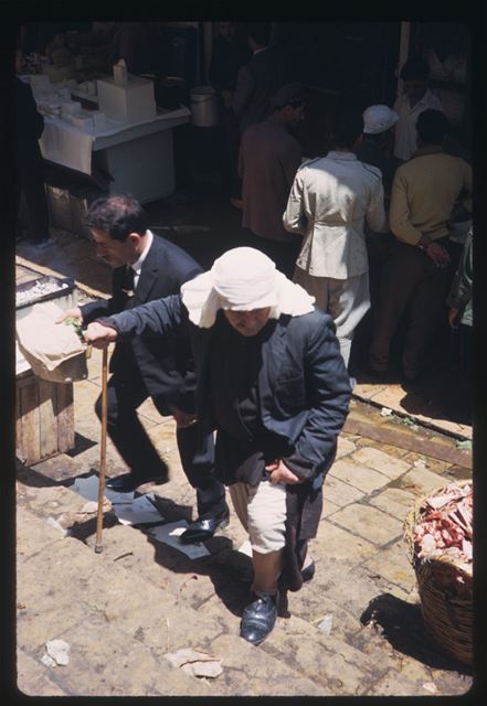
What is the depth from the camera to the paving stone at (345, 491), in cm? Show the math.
Edges: (326, 478), (361, 498)
Actual span across the view ~ 29.8 cm
Span in pixels = sqrt((361 - 326)**2 + (498 - 478)**2) = 40 px
Focal length ~ 980 px
Depth = focal length * actual span / span in pixels = 980 * 29.8 / 40 = 730.1 cm
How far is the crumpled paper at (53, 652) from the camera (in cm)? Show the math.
Edges: (41, 657), (69, 657)
Actual span across the view ~ 13.6 cm
Span in pixels = 69 - 41 = 28 px
Depth = focal length * actual span / span in pixels = 980 * 13.6 / 28 = 476.0 cm
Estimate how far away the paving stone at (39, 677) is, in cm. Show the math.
Edges: (17, 648), (56, 695)
Actual span across the view ~ 27.2 cm
Span in pixels = sqrt((56 - 17)**2 + (695 - 648)**2) = 61 px
Depth = focal length * actual span / span in pixels = 980 * 27.2 / 61 = 437.0 cm
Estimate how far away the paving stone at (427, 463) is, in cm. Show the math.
Edges: (402, 456), (451, 469)
Actual span across the view ~ 39.5 cm
Span in pixels = sqrt((451 - 402)**2 + (469 - 456)**2) = 51 px
Depth = focal length * actual span / span in pixels = 980 * 39.5 / 51 = 759.0 cm
